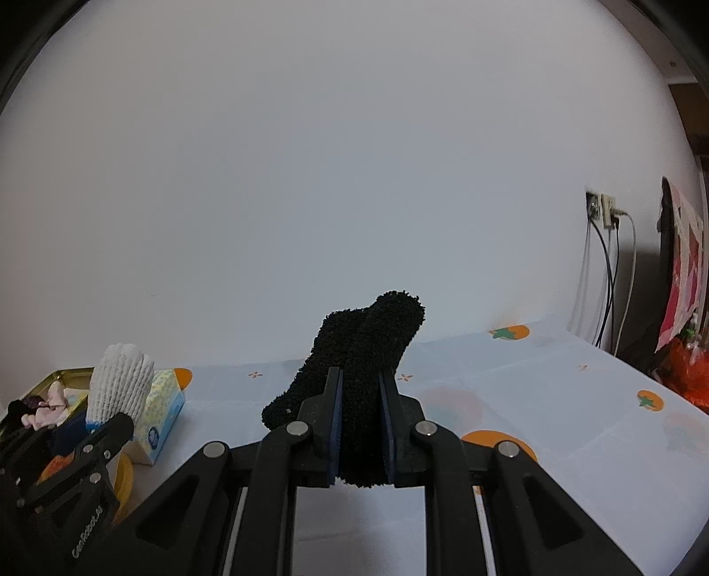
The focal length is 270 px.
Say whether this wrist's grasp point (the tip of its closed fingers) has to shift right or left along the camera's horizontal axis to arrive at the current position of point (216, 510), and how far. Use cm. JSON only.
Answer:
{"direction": "left", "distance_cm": 3.5}

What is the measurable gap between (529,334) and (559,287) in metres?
0.158

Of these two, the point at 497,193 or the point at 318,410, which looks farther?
the point at 497,193

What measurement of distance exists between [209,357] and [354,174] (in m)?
0.370

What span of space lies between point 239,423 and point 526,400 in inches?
12.46

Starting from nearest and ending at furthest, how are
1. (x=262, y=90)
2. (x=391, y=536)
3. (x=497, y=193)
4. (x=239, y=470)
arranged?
(x=239, y=470) < (x=391, y=536) < (x=262, y=90) < (x=497, y=193)

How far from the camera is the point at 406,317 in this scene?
0.125 meters

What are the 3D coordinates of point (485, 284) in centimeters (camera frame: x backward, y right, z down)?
(-43.1, 23.4, -4.5)

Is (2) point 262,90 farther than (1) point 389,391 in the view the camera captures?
Yes

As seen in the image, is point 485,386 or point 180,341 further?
point 180,341

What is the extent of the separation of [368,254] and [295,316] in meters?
0.144

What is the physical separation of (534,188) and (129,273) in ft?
2.369

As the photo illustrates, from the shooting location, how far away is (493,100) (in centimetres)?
30.0

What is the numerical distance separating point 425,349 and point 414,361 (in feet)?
0.139

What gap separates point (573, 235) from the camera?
0.413 metres

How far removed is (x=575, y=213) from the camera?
0.395m

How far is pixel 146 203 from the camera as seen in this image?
30.8 centimetres

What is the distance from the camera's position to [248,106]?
281 mm

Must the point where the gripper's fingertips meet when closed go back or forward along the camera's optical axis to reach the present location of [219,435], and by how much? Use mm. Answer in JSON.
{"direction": "forward", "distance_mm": 102}

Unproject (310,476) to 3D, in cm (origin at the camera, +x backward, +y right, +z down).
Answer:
(-6.5, -1.1, 4.6)

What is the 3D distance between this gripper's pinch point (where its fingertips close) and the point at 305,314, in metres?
0.291

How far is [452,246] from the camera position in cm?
39.9

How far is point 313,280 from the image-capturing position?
0.393 m

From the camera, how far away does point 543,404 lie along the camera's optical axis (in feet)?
0.768

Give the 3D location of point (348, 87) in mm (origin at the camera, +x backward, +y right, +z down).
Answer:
(-287, -4, -314)

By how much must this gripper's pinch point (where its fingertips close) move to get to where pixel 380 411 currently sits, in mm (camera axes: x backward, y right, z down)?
(29, 10, 3)

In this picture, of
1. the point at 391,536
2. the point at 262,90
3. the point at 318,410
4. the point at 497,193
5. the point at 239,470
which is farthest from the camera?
the point at 497,193
